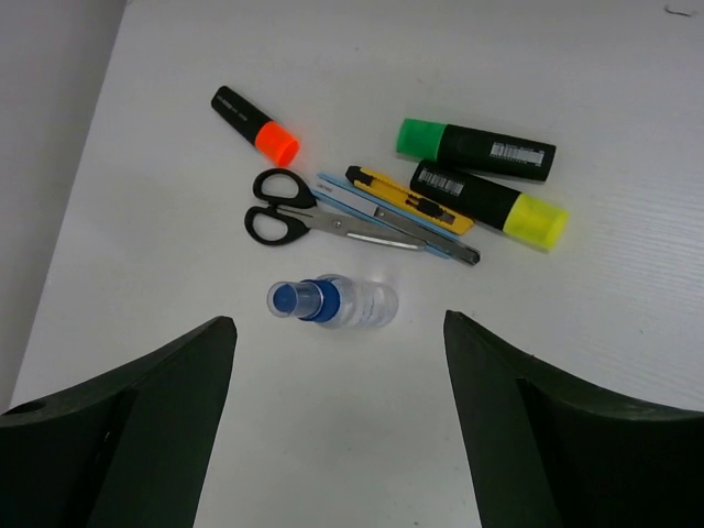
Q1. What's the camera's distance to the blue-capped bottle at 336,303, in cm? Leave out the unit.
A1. 23.0

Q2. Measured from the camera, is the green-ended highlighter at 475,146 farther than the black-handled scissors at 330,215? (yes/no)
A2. No

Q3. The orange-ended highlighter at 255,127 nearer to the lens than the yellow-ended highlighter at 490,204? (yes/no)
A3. No

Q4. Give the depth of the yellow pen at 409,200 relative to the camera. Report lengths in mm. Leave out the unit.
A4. 312

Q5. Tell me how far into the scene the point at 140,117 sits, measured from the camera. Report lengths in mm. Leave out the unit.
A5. 444

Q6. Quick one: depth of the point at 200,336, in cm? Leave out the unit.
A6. 12.0

